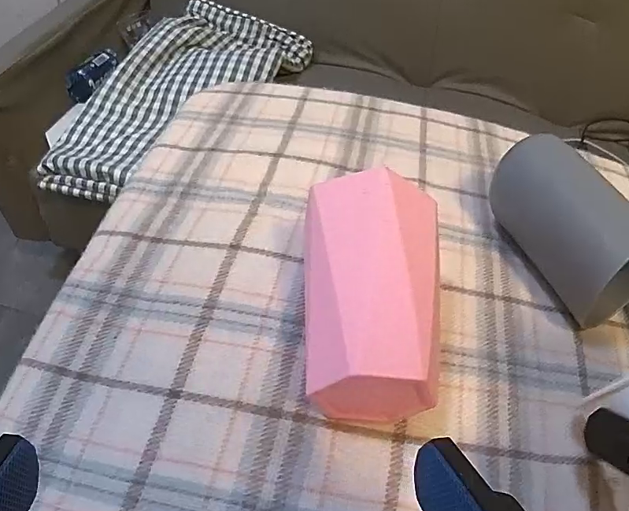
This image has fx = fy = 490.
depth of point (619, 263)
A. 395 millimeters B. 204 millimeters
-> B
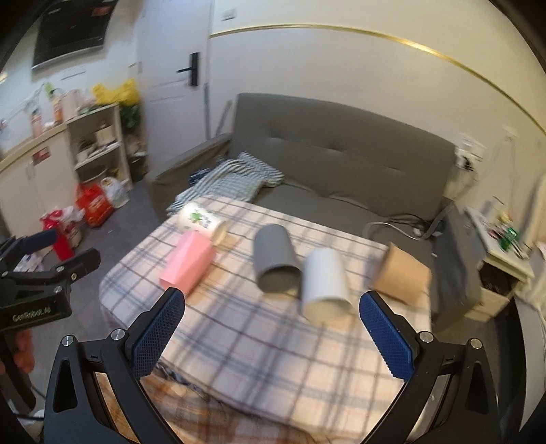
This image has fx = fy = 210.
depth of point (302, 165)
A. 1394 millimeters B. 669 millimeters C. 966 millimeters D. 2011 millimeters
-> C
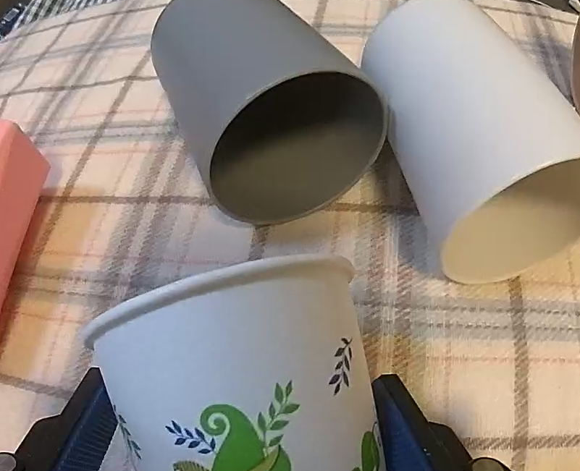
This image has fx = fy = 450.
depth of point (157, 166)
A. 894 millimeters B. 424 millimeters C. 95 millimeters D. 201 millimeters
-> D
